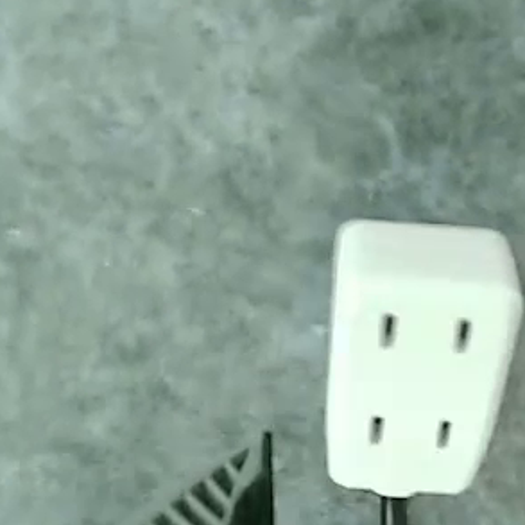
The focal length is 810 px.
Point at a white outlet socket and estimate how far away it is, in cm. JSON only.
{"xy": [420, 359], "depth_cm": 13.4}
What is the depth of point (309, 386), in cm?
16.2
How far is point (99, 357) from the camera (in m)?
0.16
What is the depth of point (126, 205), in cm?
14.5
